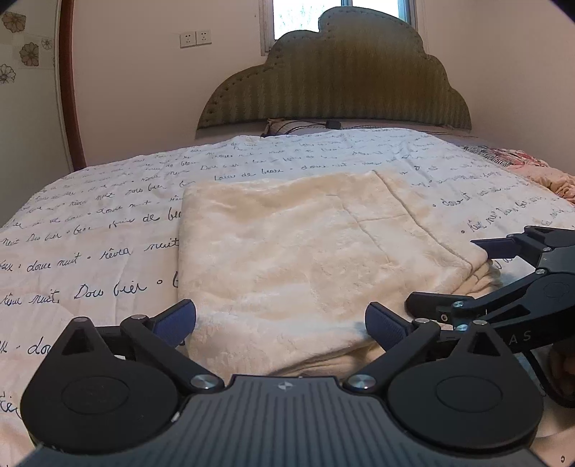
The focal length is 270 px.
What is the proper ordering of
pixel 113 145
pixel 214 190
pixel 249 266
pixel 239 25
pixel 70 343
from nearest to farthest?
pixel 70 343, pixel 249 266, pixel 214 190, pixel 239 25, pixel 113 145

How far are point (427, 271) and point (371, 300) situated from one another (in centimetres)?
6.1

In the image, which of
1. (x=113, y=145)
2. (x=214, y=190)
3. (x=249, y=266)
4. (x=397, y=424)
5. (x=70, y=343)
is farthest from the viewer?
(x=113, y=145)

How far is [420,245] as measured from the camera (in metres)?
0.226

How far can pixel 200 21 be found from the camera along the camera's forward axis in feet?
3.482

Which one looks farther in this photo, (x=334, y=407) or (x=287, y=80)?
(x=287, y=80)

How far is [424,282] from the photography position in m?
0.188

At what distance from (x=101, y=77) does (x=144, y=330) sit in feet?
5.601

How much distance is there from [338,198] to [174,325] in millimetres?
227

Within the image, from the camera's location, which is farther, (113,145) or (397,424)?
(113,145)

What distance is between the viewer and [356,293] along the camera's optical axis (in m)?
0.182

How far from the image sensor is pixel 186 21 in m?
1.038

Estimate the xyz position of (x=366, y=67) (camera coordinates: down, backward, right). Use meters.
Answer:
(-1.077, -1.347, 0.512)

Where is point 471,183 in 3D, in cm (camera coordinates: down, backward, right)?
(-11.0, -40.8, 35.6)

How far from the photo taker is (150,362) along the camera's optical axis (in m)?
0.072

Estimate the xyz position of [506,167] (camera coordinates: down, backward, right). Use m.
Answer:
(-0.266, -0.689, 0.806)

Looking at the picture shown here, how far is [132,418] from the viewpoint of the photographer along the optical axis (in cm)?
4.2

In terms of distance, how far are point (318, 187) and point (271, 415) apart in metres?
0.270

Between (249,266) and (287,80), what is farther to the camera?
(287,80)

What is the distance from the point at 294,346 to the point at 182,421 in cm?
9.5

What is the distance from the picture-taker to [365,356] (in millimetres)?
139

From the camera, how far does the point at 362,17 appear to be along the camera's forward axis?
1173 mm

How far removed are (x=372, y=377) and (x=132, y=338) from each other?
0.079 meters
